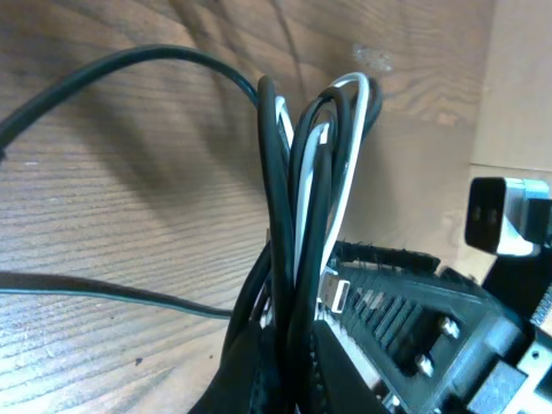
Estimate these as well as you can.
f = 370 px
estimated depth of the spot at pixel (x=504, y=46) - 716 millimetres
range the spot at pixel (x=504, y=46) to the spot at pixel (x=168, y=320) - 807 millimetres
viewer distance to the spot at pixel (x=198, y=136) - 219 millimetres
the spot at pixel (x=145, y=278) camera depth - 209 millimetres
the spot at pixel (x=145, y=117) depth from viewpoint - 192 millimetres
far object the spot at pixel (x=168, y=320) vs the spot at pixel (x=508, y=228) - the spot at pixel (x=168, y=320)
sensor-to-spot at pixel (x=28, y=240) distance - 160 millimetres
